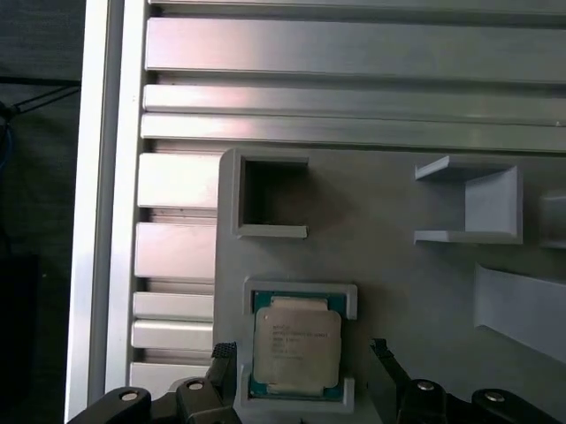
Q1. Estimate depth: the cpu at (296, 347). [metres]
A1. It's 0.172 m away.

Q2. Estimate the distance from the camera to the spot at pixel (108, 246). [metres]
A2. It's 0.201 m away.

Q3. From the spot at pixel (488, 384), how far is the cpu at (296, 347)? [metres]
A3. Roughly 0.108 m.

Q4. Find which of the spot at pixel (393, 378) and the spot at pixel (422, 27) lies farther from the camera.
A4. I'd go with the spot at pixel (422, 27).

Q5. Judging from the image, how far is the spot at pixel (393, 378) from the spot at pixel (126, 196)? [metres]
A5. Roughly 0.165 m in a straight line.

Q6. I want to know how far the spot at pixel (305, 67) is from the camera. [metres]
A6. Looks like 0.199 m.

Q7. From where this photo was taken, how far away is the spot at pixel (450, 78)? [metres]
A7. Depth: 0.197 m.

